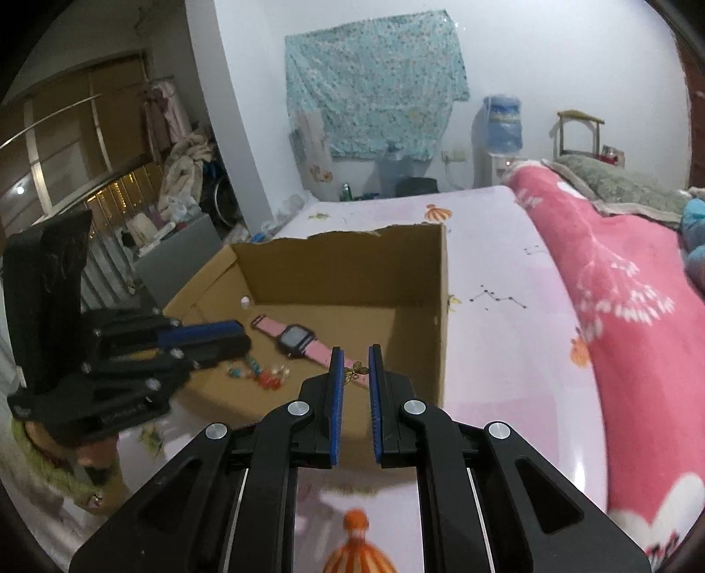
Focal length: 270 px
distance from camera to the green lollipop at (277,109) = not found
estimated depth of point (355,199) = 199.3 cm
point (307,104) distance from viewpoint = 163.7 cm
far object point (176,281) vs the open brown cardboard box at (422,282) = point (176,281)
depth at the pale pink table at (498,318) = 28.1 cm
